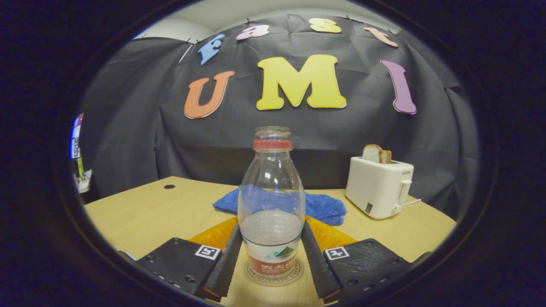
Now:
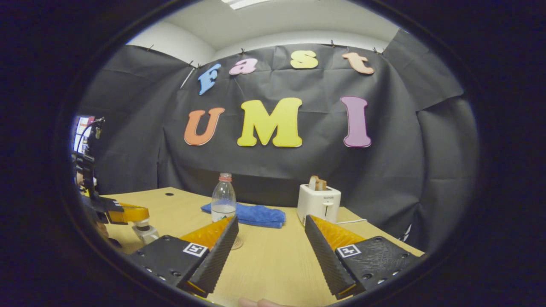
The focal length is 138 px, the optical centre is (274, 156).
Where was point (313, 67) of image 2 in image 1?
[338, 32]
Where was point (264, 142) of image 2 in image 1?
[295, 103]
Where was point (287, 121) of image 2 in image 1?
[324, 78]
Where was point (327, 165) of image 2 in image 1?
[380, 132]
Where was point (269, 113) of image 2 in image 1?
[298, 69]
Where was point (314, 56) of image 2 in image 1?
[334, 24]
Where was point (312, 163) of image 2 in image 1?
[362, 129]
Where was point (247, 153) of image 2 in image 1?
[272, 119]
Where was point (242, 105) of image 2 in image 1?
[259, 64]
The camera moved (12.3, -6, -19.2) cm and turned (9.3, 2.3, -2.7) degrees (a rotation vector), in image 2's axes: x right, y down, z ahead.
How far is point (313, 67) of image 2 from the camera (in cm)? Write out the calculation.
Same point in image 1: (338, 32)
Lens distortion: too large to triangulate
Estimated depth ≈ 70.5 cm
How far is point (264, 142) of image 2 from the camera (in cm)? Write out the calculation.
Same point in image 1: (295, 103)
Lens distortion: too large to triangulate
Estimated depth ≈ 71.1 cm
